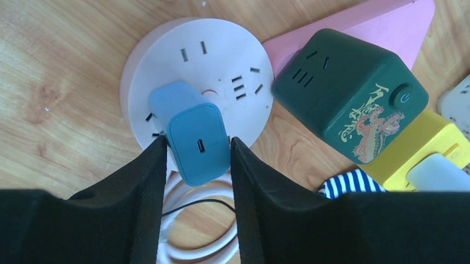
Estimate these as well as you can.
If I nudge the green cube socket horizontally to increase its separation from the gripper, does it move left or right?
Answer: Right.
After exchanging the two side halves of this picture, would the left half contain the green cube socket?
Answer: Yes.
